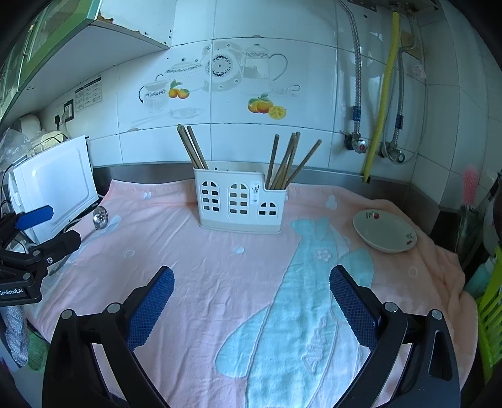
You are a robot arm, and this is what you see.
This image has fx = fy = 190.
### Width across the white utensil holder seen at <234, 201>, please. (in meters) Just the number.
0.187

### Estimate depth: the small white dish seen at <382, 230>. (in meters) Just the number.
0.426

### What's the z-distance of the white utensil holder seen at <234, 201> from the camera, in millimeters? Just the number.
399

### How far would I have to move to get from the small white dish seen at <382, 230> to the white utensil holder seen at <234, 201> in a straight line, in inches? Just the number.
15.4

